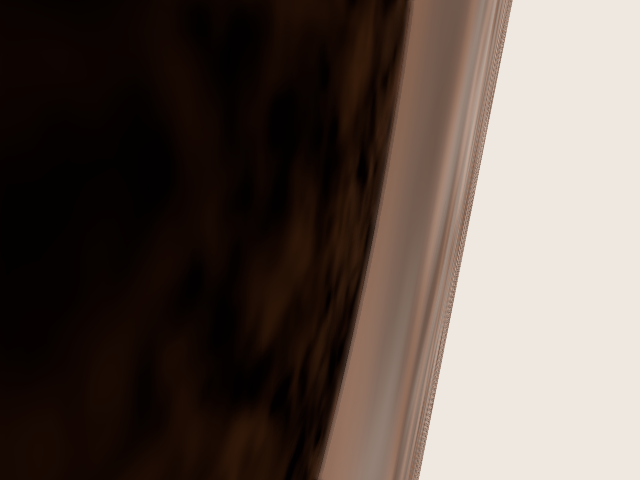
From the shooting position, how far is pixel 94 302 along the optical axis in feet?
0.347

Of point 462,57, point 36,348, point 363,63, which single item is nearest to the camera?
point 462,57

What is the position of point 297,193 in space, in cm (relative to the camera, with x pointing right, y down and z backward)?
(-0.8, -1.7, -21.3)

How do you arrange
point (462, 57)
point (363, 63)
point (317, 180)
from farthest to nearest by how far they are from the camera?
point (363, 63) > point (317, 180) > point (462, 57)

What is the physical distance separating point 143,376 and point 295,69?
10.7 centimetres

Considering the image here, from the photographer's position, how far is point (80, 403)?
0.353 ft

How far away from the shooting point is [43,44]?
83 millimetres

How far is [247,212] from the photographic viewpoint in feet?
0.555

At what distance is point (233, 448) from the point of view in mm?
198

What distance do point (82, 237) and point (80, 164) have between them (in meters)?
0.013

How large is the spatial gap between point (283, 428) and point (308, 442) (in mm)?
67

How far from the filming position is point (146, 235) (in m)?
0.119

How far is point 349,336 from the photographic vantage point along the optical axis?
1.260 ft

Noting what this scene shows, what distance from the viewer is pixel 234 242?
16.4 centimetres

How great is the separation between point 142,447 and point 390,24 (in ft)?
0.857

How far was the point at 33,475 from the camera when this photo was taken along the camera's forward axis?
3.88 inches

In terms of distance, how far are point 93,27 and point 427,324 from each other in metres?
0.069

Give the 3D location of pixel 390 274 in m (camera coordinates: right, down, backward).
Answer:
(0.003, 0.002, -0.027)

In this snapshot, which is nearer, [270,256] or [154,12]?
[154,12]

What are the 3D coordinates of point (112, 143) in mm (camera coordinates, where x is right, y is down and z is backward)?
(-37, -17, -102)

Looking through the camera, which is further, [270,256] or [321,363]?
[321,363]

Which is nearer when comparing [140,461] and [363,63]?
[140,461]
